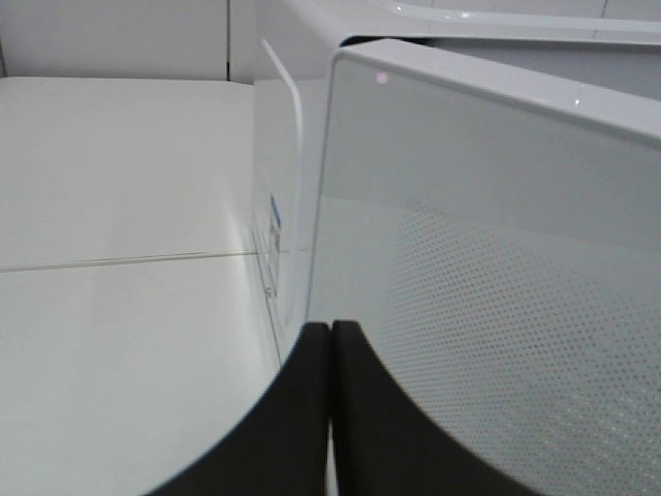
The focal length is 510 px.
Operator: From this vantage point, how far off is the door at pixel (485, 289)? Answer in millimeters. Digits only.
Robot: 168
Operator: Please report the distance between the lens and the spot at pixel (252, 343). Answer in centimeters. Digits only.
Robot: 38.3
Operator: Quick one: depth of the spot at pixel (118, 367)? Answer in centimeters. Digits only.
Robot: 35.3
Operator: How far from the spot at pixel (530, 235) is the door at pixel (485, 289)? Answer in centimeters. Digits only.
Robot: 2.6
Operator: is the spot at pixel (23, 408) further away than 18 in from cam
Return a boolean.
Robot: false
